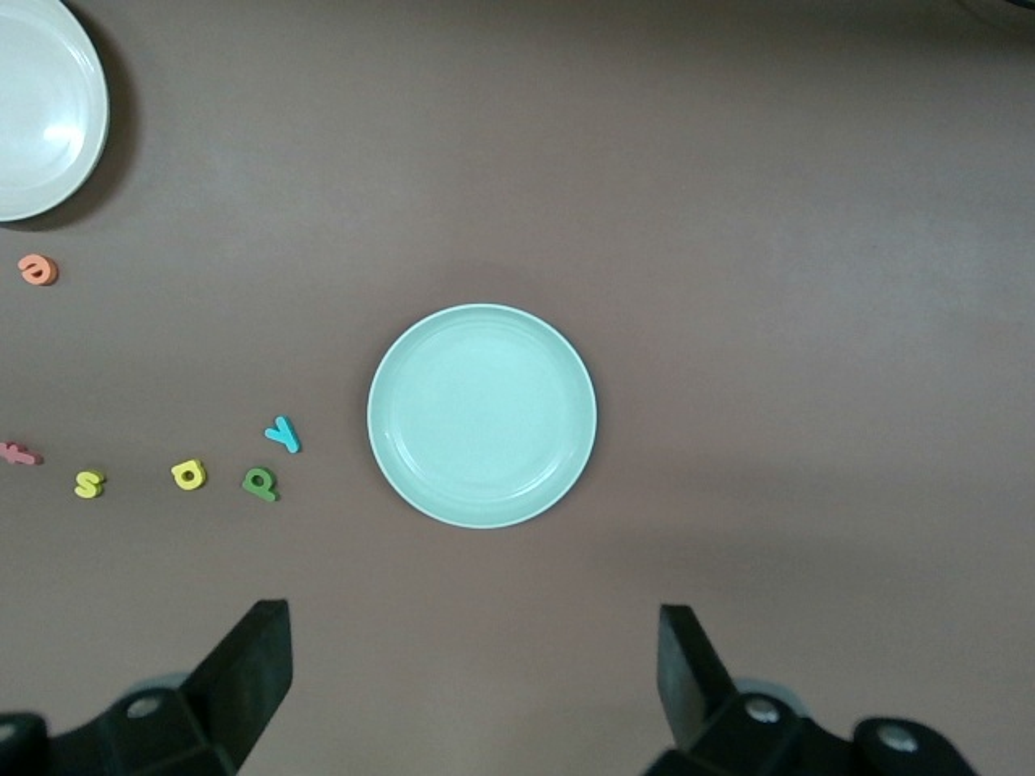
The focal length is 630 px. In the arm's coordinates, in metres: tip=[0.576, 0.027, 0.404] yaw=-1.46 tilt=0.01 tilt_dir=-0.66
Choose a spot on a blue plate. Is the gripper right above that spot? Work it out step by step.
Blue plate: pixel (482, 404)
Spot straight below the gripper: (501, 409)
Error right in the image ≈ -0.017 m
Error up in the image ≈ 0.004 m
Image right, in the arm's axes = (cos(yaw), sin(yaw)) = (cos(-1.46), sin(-1.46)) = (0.111, -0.994)
Image up, in the arm's axes = (-sin(yaw), cos(yaw)) = (0.994, 0.111)
Move = error right * image right + error up * image up = -0.017 * (0.111, -0.994) + 0.004 * (0.994, 0.111) = (0.002, 0.017) m
New position = tip + move = (0.576, 0.027) + (0.002, 0.017) = (0.578, 0.044) m
Length of the move = sqrt(0.002^2 + 0.017^2) = 0.017 m
Lined up (within 0.02 m)? 0.017 < 0.02, so yes
